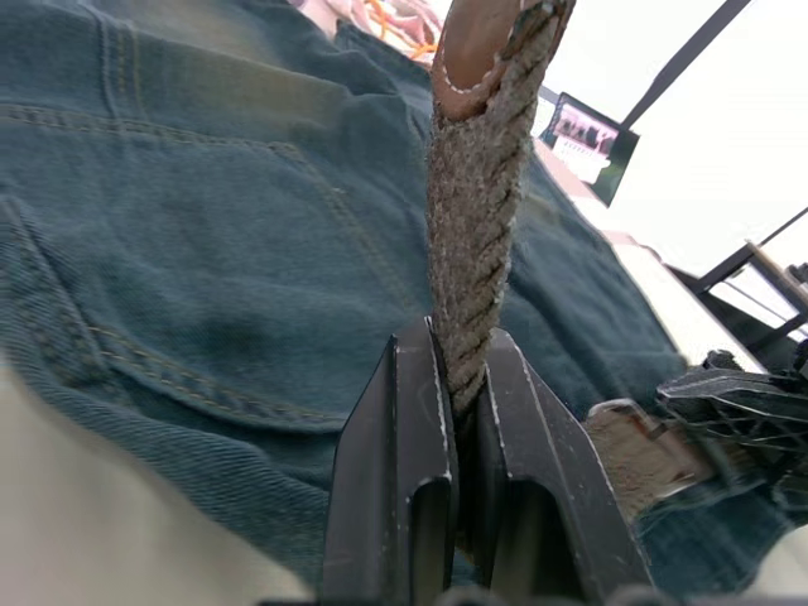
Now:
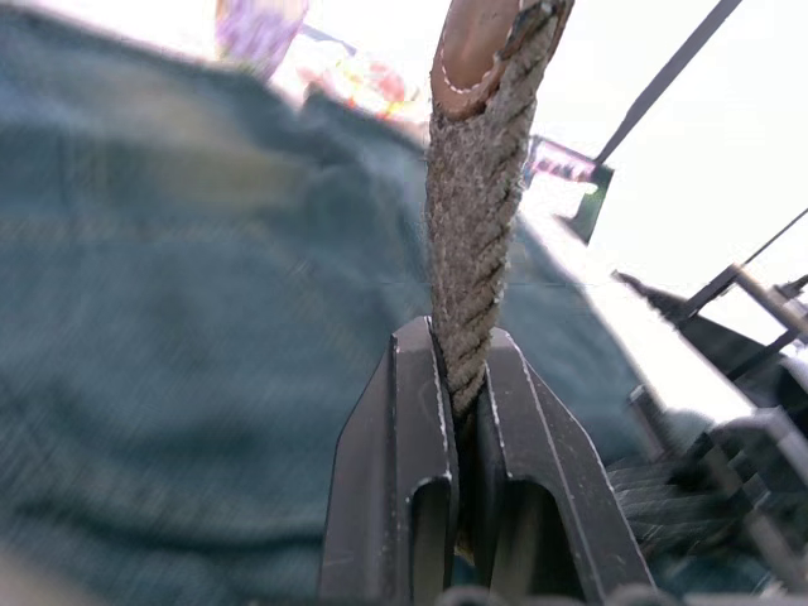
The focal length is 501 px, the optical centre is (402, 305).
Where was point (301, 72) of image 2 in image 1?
[331, 5]
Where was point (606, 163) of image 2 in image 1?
[631, 129]
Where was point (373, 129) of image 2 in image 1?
[403, 66]
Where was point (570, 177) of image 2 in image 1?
[593, 141]
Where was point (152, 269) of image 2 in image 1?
[191, 173]
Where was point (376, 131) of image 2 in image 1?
[407, 69]
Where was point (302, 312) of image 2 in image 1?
[339, 232]
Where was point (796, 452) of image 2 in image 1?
out of view
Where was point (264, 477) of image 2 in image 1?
[307, 380]
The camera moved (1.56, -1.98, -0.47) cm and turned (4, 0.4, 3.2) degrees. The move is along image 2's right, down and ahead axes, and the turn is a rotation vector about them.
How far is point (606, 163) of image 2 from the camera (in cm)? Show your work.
In image 1: (631, 129)
Lens distortion: small
With the camera's turn undone = (631, 129) rotated by (-4, -0.4, -3.2) degrees = (613, 156)
Disparity in x = 613 - 606 = 7 px, too small to triangulate
Depth: about 118.1 cm
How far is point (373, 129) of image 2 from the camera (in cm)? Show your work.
In image 1: (403, 66)
Lens distortion: small
With the camera's turn undone = (403, 66) rotated by (-4, -0.4, -3.2) degrees = (388, 108)
Disparity in y = 108 - 129 = -21 px
Pixels from centre = 108 - 305 = -197 px
Depth = (focal length * move down - pixels from centre * move ahead) / disparity = (501 * (-1.98) - (-197) * (-0.47)) / (-21) = (-991.98 - 92.59) / (-21) = -1084.57 / (-21) = 51.6 cm
